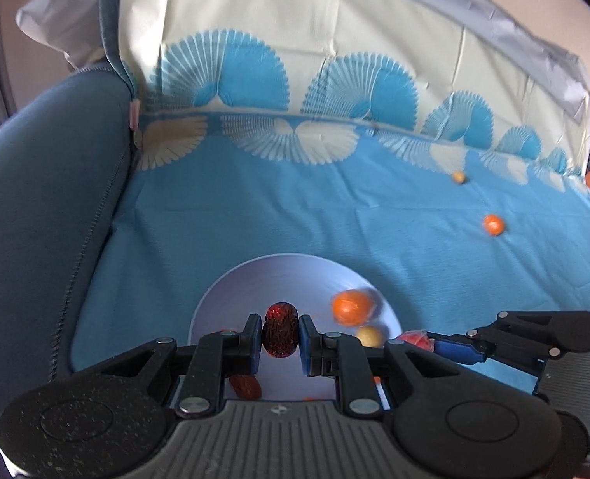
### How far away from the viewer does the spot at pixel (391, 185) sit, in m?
About 0.470 m

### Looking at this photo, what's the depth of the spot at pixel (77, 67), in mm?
About 381 mm

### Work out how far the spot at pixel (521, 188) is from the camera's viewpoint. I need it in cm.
About 58.0 cm

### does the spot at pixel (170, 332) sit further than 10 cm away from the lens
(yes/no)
Yes

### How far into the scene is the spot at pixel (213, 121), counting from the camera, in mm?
About 500 mm

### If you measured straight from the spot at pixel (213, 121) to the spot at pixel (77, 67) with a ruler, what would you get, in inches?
About 13.0 in

